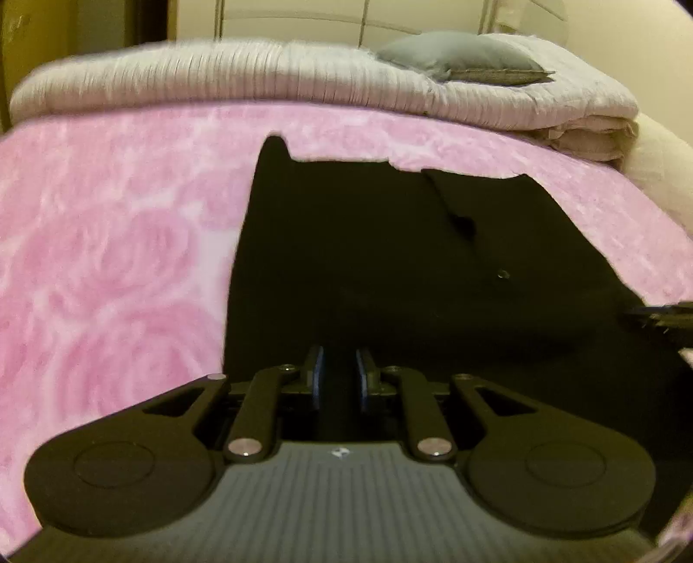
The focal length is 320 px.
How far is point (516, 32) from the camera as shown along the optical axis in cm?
140.1

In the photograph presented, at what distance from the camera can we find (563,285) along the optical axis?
0.830 ft

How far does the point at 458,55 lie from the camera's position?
2.091 feet

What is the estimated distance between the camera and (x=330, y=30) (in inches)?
63.94

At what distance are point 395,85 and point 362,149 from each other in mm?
276

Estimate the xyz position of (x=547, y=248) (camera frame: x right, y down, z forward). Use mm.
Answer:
(229, -28, 301)

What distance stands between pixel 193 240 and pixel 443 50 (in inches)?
31.02

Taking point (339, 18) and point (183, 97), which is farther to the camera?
point (339, 18)

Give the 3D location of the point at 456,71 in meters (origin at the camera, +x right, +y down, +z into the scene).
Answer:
(0.283, -0.493, 0.632)

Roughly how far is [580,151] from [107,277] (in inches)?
46.68

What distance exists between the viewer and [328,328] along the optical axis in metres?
0.183

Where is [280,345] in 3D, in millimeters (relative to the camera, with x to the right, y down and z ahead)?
(-33, 39, 171)

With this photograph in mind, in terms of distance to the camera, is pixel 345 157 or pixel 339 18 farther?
pixel 339 18

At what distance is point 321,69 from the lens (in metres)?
0.565

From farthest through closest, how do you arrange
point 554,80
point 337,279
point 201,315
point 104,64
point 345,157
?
point 554,80, point 104,64, point 345,157, point 337,279, point 201,315

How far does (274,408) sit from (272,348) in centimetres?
9.5

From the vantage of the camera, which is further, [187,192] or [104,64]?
[104,64]

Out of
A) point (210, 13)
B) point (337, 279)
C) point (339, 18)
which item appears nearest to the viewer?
point (337, 279)

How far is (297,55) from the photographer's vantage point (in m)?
0.578

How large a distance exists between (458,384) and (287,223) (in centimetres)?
20.3

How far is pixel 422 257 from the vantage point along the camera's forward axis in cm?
25.2

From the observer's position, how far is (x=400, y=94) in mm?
611

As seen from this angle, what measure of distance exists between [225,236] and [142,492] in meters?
0.243
